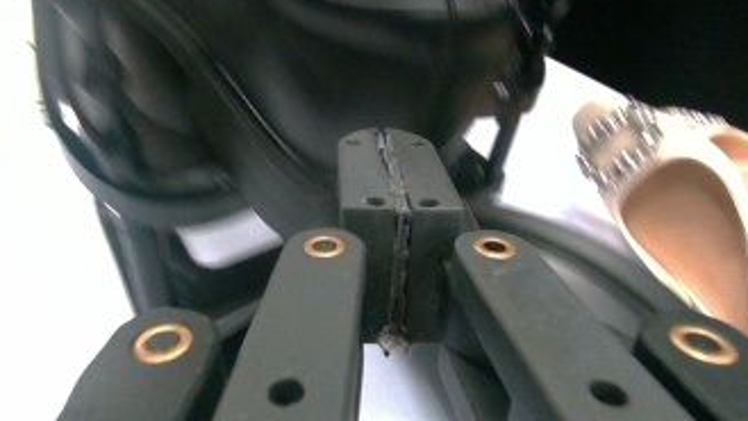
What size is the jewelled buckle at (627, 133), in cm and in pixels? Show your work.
Physical span ≈ 5.7 cm
Edges: (583, 174), (652, 112)
Span in pixels = √((652 − 583)² + (174 − 112)²) = 93 px
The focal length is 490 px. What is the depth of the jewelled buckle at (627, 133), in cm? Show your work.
Depth = focal length × physical span ÷ span in pixels = 490 × 5.7 ÷ 93 = 30.0 cm
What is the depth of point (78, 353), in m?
0.246
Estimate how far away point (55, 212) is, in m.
0.317
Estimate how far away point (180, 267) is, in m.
0.262
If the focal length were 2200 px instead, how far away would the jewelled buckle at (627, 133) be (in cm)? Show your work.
Depth = focal length × physical span ÷ span in pixels = 2200 × 5.7 ÷ 93 = 134.8 cm
